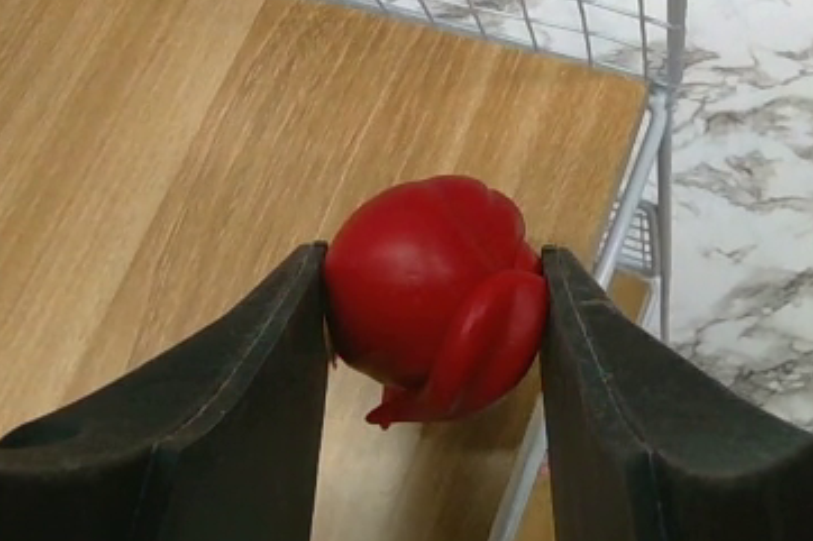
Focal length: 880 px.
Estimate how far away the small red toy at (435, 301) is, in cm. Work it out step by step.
True size ≈ 3.5 cm
Endpoints: (404, 185), (466, 415)
Apparent size = √((466 - 404)² + (415 - 185)²) = 238 px
Distance = focal length × true size / apparent size = 880 × 3.5 / 238 = 12.9 cm
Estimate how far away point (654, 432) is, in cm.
7.3
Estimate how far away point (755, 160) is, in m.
0.602
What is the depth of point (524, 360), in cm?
12.7
